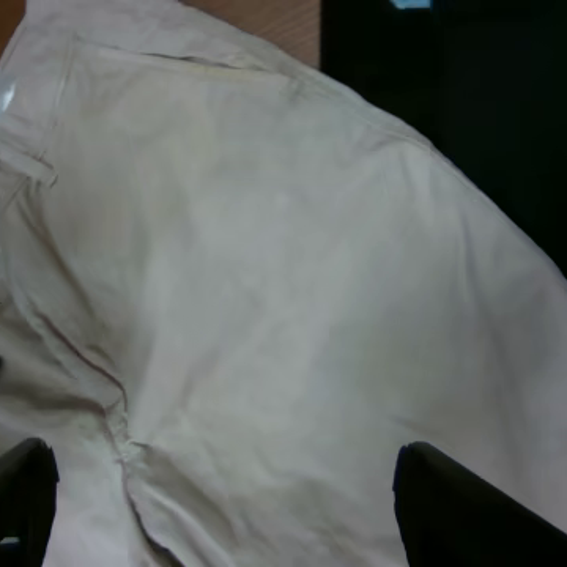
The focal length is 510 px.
(1) The black garment near [566, 93] - up or down from the gripper's centerline in the wrist image?
Solution: up
(2) Does the end effector have to travel left to line up with the black garment near [566, 93]? (Y/N)
Solution: N
(3) After going 90 mm forward, am I still short of the black garment near [566, 93]? (Y/N)
Solution: Y
